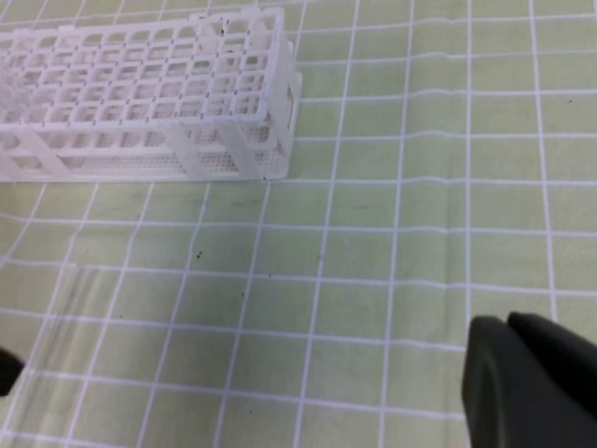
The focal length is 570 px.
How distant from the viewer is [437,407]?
1.042 ft

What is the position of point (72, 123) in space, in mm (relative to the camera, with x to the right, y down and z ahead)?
(-151, -81, 400)

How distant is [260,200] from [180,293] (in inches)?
3.48

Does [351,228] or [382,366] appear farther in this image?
[351,228]

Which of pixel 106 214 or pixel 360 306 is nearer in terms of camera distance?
pixel 360 306

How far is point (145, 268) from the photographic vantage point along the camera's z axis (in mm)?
404

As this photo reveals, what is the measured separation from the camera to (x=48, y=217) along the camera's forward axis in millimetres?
444

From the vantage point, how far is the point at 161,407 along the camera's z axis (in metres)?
0.350

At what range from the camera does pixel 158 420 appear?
347 millimetres

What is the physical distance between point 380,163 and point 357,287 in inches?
3.88

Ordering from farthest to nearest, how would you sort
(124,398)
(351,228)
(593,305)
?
(351,228) > (124,398) > (593,305)

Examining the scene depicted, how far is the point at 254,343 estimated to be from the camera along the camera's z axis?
35.9cm

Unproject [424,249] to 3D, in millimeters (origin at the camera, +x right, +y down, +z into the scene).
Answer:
(88, 6, 366)

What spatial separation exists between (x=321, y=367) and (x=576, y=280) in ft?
0.522

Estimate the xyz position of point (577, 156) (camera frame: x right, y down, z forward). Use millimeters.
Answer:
(191, -55, 378)

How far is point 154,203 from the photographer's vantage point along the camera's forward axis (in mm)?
432

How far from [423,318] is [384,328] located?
2.4 centimetres

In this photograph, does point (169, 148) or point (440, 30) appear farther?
point (440, 30)

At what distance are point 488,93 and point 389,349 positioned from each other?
20.9 centimetres

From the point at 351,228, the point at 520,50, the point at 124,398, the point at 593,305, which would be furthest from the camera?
the point at 520,50

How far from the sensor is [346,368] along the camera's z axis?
0.339 metres

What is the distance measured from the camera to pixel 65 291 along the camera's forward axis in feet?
1.333

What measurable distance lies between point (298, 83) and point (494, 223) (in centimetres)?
18.9
